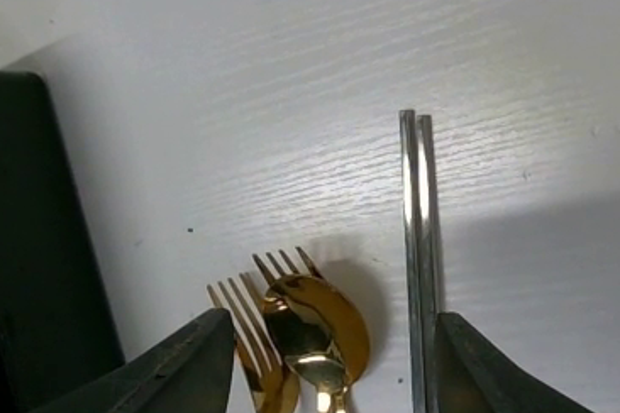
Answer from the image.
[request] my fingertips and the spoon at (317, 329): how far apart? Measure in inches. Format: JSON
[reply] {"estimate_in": 2.5}
